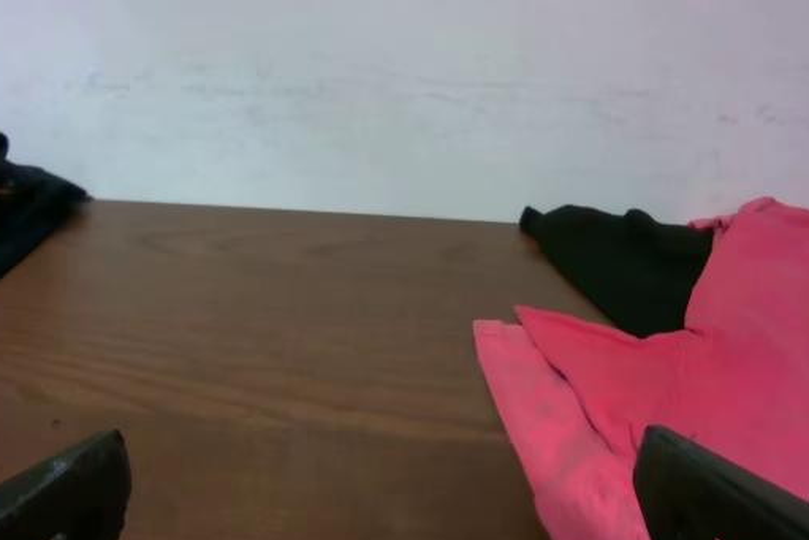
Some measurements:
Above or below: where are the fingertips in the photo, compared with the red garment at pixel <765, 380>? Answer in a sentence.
In the photo, the fingertips are below the red garment at pixel <765, 380>.
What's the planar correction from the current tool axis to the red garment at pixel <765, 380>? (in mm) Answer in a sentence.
To line the gripper up with the red garment at pixel <765, 380> in its own frame, it should move 256 mm right and 128 mm down.
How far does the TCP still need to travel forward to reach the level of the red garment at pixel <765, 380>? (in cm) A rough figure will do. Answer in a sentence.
The axial distance from the jaws to the red garment at pixel <765, 380> is 21 cm.
